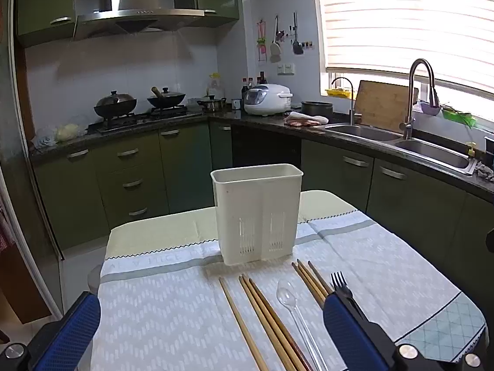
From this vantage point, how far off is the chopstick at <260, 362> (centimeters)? 29.4 cm
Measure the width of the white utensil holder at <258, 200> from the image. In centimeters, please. 13.8 cm
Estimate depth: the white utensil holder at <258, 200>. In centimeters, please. 41.5 cm
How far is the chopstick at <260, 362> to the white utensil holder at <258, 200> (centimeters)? 23.8 cm
